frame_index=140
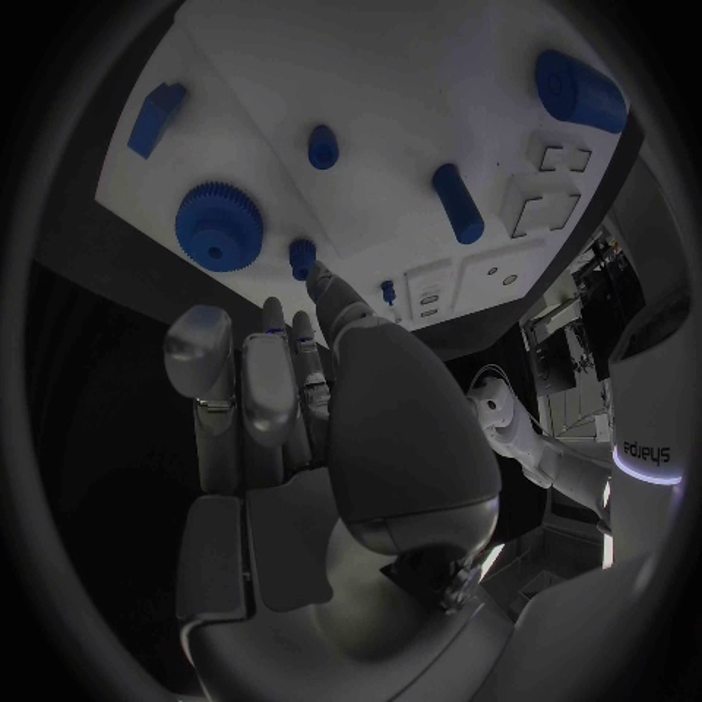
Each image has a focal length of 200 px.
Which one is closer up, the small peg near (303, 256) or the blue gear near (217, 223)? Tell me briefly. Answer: The blue gear, it seems.
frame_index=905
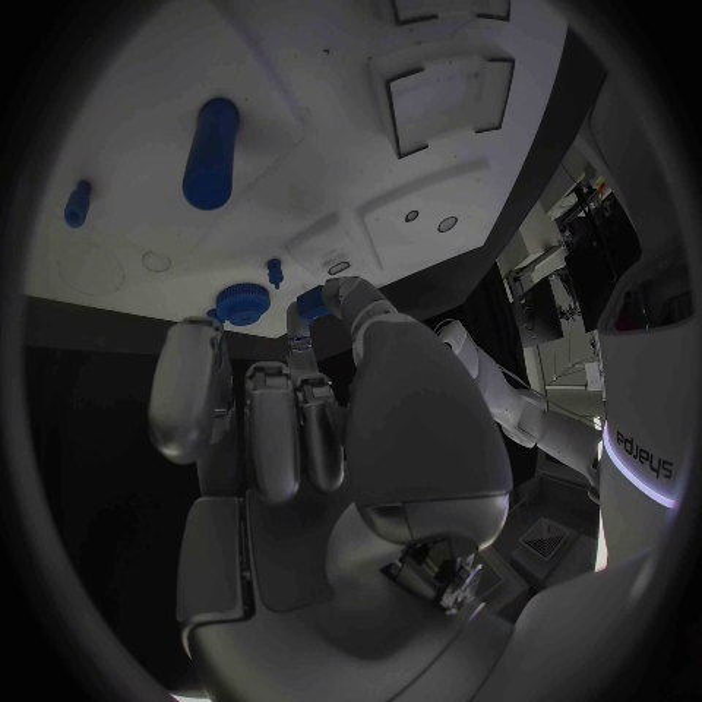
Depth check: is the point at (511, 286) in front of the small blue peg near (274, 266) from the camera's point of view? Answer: No.
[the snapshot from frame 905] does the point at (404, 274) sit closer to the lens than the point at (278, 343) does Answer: Yes.
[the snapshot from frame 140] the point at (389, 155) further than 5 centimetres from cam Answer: Yes.
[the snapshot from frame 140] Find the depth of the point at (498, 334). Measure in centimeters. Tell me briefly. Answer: Roughly 47.8 centimetres from the viewpoint.
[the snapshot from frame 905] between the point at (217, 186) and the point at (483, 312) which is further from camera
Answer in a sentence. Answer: The point at (483, 312) is further.
